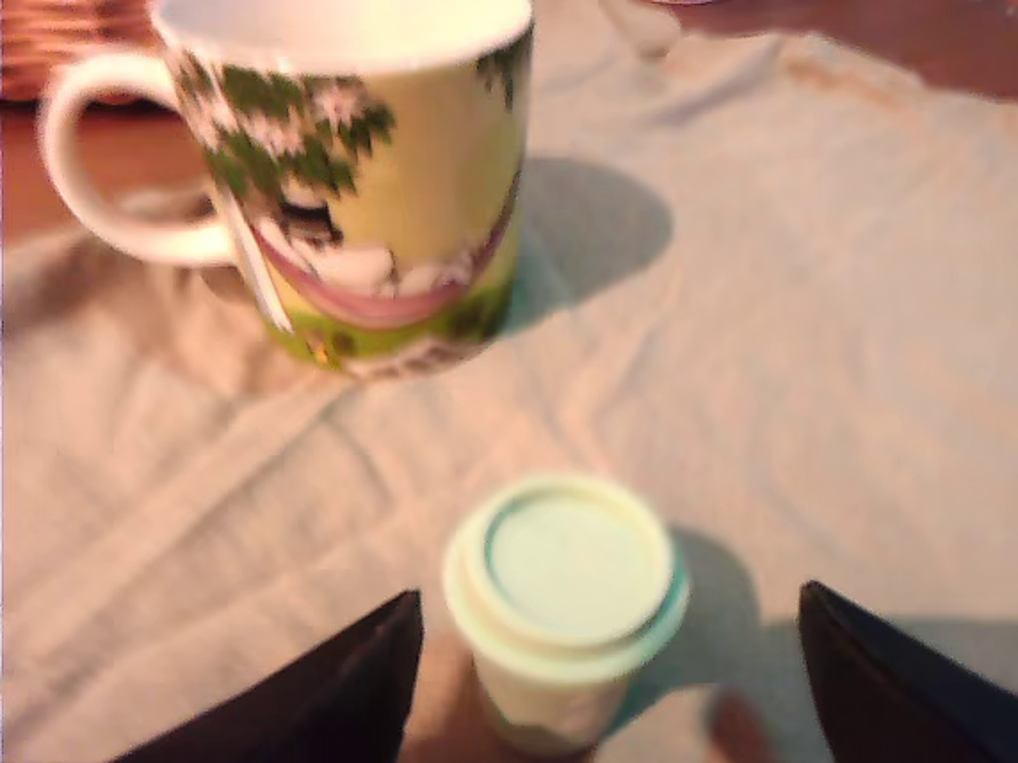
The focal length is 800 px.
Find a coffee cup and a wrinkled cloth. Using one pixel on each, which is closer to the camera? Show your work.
Coffee cup: at (365, 178), depth ≈ 16.5 cm
Wrinkled cloth: at (855, 356), depth ≈ 22.5 cm
Comparison: 16.5 < 22.5
Answer: coffee cup
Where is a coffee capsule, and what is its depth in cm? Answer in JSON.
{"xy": [566, 607], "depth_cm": 11.1}
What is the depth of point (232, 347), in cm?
20.6
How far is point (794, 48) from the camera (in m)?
0.366
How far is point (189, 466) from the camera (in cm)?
17.6
